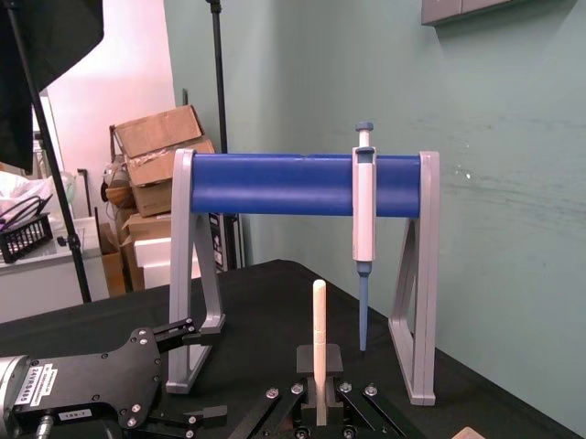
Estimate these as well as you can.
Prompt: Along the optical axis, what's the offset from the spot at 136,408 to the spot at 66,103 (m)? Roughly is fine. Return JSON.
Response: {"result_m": 1.9}

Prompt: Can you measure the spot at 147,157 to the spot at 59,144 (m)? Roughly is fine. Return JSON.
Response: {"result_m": 1.0}

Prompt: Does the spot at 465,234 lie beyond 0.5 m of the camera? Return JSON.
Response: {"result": true}

